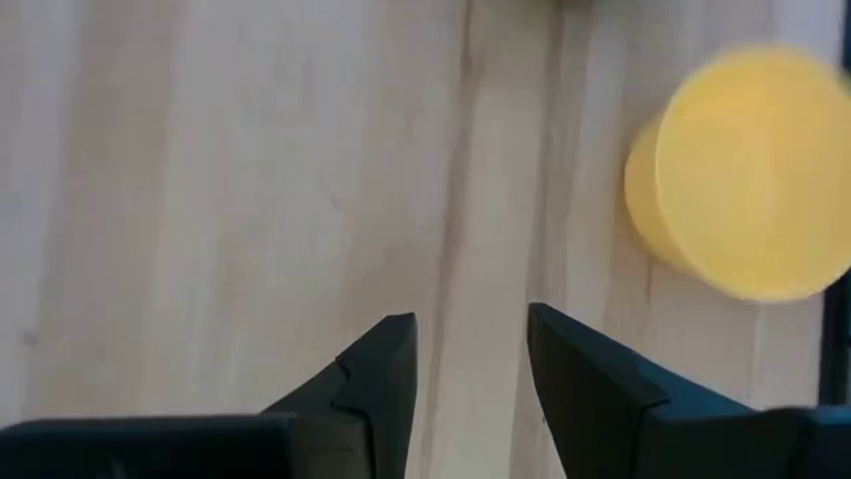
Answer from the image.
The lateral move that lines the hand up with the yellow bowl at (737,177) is 163 mm to the right.
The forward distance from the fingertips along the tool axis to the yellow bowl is 143 mm.
